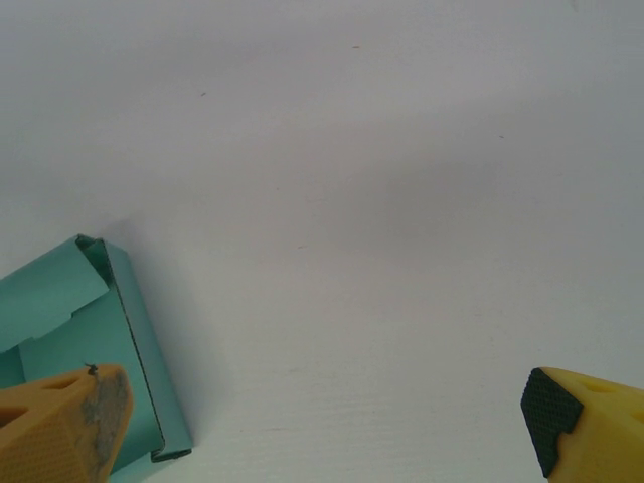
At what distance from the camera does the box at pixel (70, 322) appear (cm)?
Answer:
It's about 28.2 centimetres away.
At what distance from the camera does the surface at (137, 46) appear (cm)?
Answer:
It's about 34.5 centimetres away.
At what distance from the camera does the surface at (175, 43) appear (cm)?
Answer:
It's about 33.8 centimetres away.
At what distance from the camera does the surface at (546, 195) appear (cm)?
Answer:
It's about 24.4 centimetres away.
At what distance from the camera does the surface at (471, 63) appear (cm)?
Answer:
It's about 27.9 centimetres away.
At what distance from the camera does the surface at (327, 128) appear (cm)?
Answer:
It's about 28.7 centimetres away.
